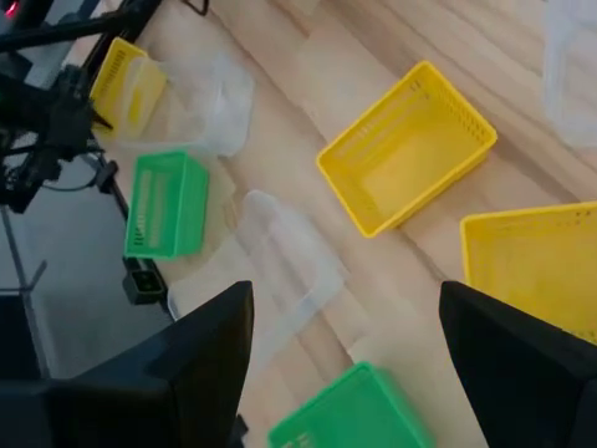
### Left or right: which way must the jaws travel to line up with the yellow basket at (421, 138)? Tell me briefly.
My answer: right.

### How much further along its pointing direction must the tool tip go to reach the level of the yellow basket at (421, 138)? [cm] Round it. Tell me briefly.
About 35 centimeters.

